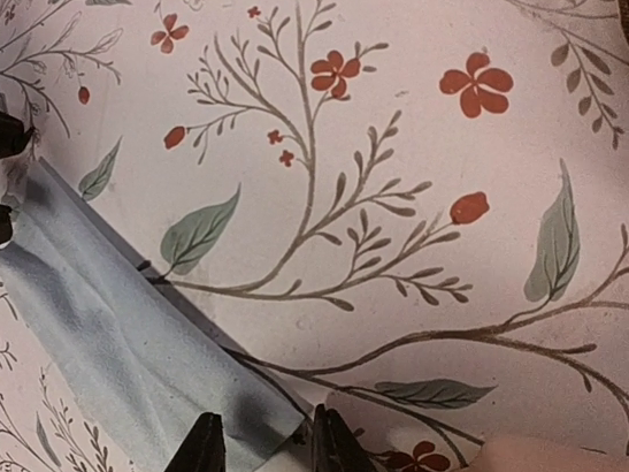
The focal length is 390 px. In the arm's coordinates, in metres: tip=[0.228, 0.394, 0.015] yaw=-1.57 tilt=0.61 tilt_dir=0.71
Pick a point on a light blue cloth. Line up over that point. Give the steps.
Light blue cloth: at (142, 370)
Spot straight below the gripper: (275, 419)
Gap right in the picture: about -0.047 m
Gap up in the picture: about 0.007 m
Picture right, in the arm's axes = (cos(yaw), sin(yaw)) = (cos(-1.57), sin(-1.57)) = (0.001, -1.000)
Picture up, in the arm's axes = (-sin(yaw), cos(yaw)) = (1.000, 0.001)
Move = gap right * picture right + gap up * picture up = -0.047 * (0.001, -1.000) + 0.007 * (1.000, 0.001) = (0.007, 0.047) m
Goal = tip + move = (0.228, 0.394) + (0.007, 0.047) = (0.235, 0.441) m
Length of the move = sqrt(0.007^2 + 0.047^2) = 0.048 m
Lined up before moving (within 0.02 m)? 0.048 >= 0.02, so no
